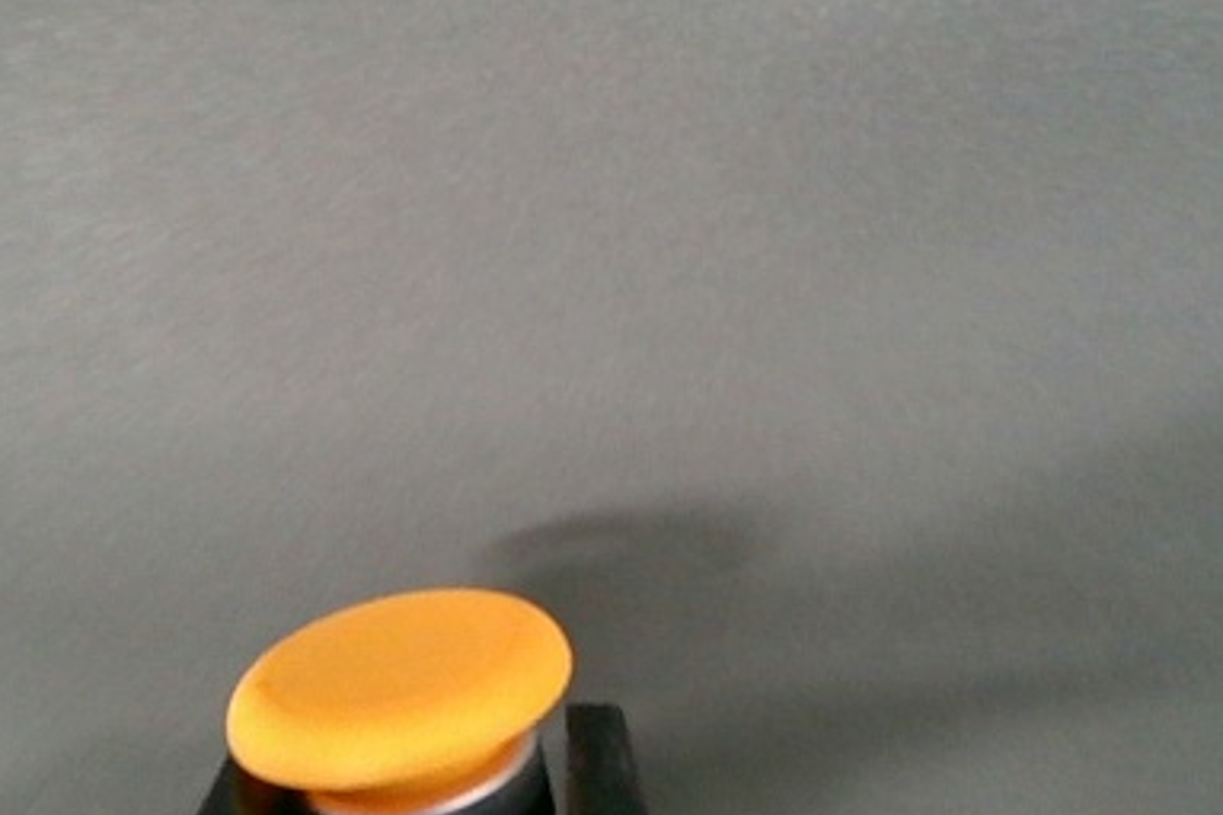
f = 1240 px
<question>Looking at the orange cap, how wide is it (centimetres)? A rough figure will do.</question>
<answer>4 cm</answer>
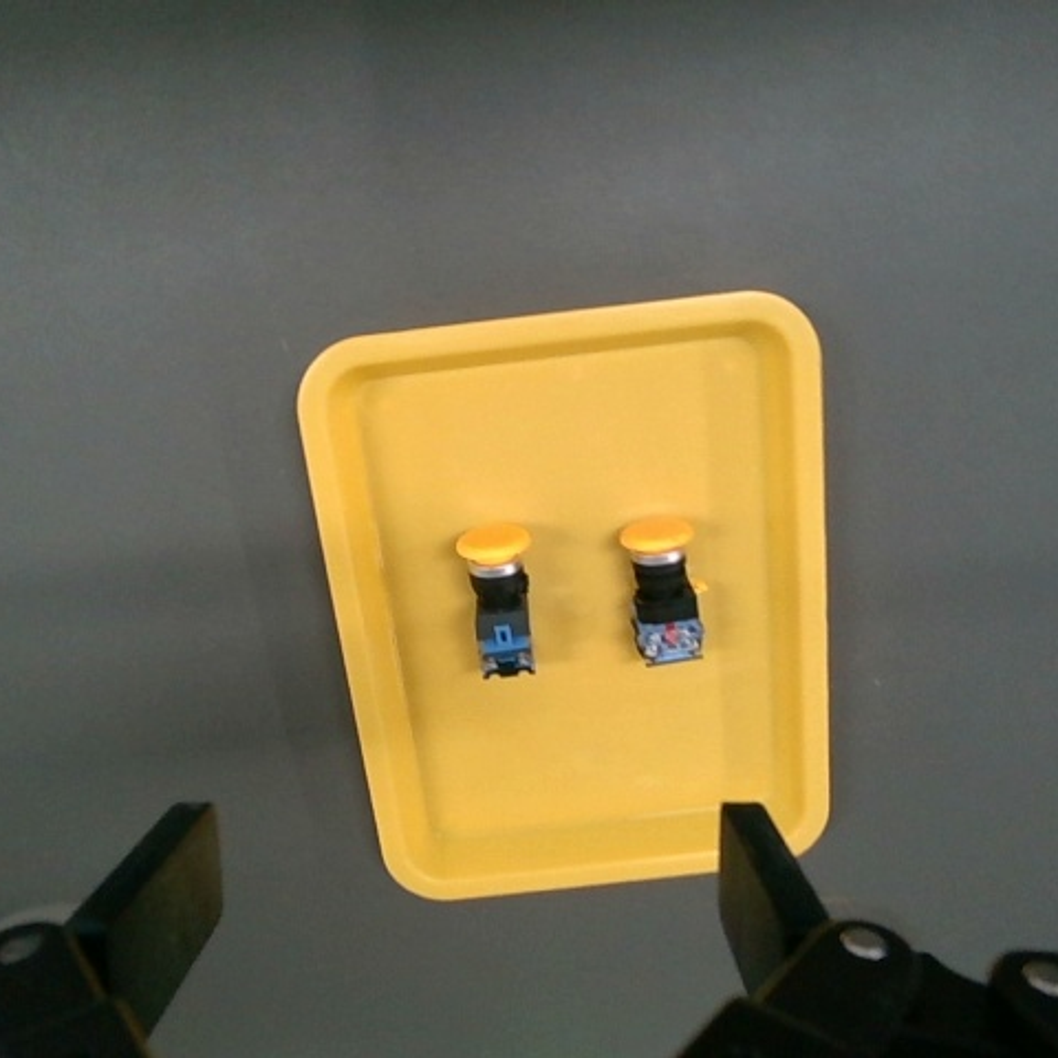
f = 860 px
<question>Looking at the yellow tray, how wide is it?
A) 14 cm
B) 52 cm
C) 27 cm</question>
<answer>C</answer>
